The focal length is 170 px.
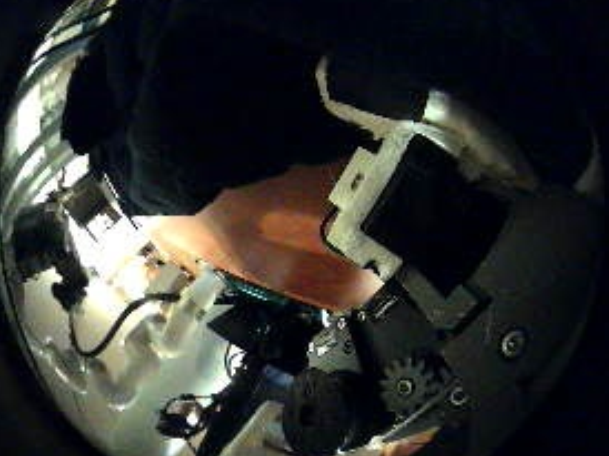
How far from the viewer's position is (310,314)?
17.37 inches

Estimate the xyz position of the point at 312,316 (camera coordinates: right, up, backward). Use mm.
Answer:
(23, -249, -444)

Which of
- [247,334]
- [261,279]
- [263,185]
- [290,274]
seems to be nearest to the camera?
[263,185]

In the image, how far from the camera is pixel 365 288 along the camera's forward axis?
14.9cm

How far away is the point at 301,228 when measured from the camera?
124mm

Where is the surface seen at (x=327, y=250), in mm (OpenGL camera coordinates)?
(18, -17, -131)

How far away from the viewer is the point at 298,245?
14.1 centimetres

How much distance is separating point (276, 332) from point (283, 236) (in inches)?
19.11

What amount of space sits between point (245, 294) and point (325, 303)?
0.450m

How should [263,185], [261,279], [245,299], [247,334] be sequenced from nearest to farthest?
[263,185], [261,279], [247,334], [245,299]

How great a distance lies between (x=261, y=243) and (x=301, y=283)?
0.225 ft

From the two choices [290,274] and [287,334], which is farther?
[287,334]

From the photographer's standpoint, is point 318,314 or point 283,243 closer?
point 283,243

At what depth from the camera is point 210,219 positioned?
174 mm

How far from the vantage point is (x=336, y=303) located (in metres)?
0.197

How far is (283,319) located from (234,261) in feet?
1.301

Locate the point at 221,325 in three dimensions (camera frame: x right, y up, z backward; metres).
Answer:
(-0.282, -0.346, -0.500)

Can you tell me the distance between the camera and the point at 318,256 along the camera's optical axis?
142 millimetres

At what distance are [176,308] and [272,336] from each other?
310mm

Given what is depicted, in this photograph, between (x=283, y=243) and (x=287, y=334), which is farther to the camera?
(x=287, y=334)

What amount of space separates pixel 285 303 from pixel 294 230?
393 millimetres

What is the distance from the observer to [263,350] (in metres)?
0.428

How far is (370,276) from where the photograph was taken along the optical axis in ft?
0.442
